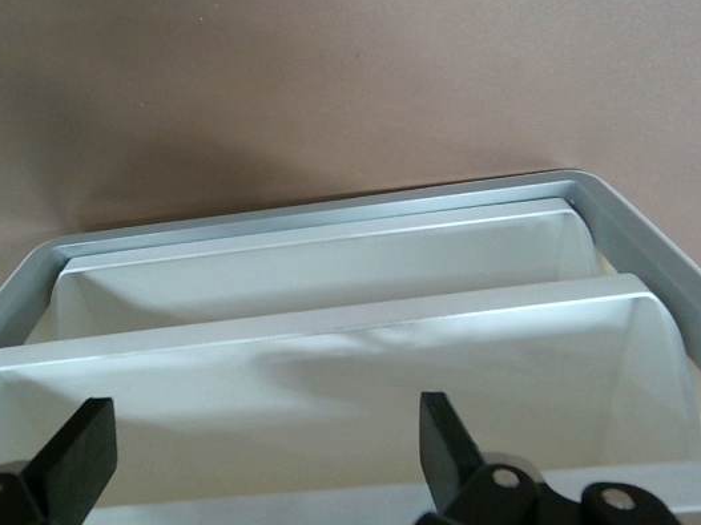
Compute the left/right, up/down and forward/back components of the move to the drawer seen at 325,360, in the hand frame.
right by 1.9 cm, then up by 0.5 cm, then forward by 2.5 cm
